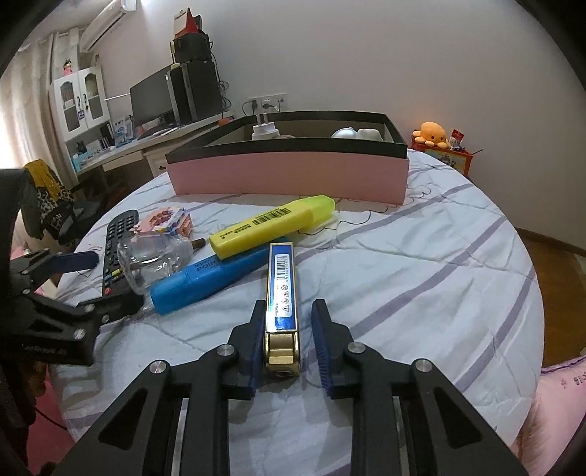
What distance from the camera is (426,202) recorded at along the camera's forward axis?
190 millimetres

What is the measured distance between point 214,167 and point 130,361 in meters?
0.209

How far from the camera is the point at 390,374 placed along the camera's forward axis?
0.063 meters

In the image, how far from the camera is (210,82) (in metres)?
0.995

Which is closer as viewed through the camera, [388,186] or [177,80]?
[388,186]

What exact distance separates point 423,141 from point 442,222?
3.414 feet

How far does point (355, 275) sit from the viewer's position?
0.439 feet

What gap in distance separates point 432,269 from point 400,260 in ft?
0.078

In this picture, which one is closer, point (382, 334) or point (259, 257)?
point (382, 334)

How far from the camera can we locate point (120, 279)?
5.61 inches

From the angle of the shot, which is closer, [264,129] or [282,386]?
[282,386]

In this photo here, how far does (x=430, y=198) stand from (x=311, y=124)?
0.273 m

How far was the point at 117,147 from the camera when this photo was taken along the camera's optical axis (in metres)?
1.514

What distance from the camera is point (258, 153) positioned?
0.680ft

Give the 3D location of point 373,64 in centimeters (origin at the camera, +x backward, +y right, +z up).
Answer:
(-84.0, 45.6, 100.0)

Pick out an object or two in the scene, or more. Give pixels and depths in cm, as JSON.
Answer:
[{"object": "slim blue-and-gold lighter", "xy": [281, 300], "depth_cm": 10.9}, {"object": "blue marker", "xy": [208, 280], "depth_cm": 13.3}, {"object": "yellow highlighter", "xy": [272, 225], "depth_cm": 15.3}, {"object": "bed", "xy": [421, 256], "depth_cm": 13.7}, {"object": "pink box", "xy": [290, 175], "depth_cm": 21.4}]

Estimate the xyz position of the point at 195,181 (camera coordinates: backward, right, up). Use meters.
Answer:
(-0.253, -0.115, 0.085)

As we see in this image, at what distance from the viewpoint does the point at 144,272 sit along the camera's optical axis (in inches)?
5.37
